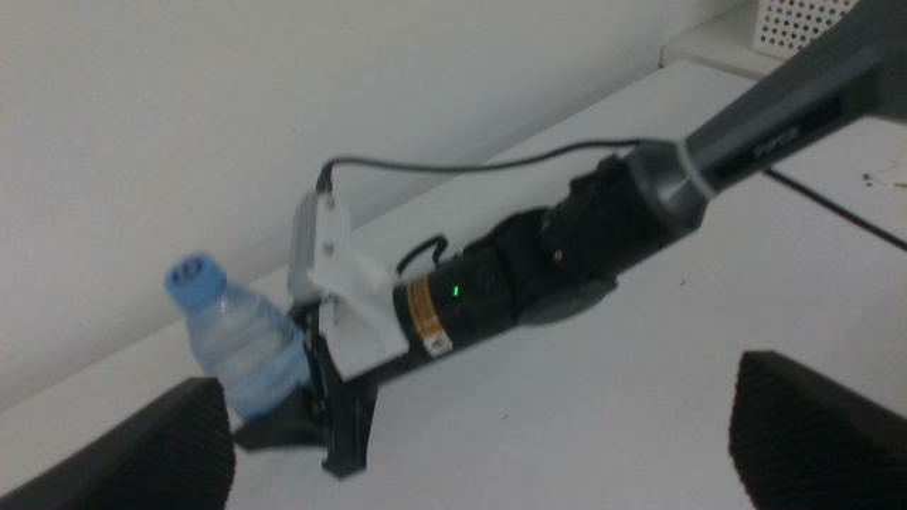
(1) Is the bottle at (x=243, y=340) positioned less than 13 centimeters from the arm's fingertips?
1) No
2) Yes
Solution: 1) No
